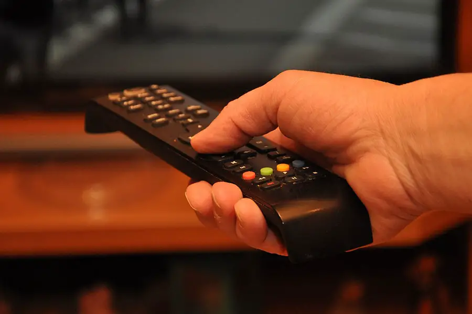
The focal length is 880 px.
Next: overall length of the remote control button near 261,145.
1.6 cm.
